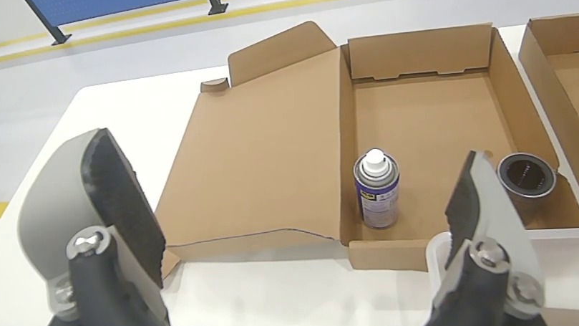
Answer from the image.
For a two-finger grasp, how wide is the upright spray can at x=376, y=188? Around 4.2cm.
Checking: how far is the black cylinder at x=524, y=179 from my camera right now? Around 33.1cm.
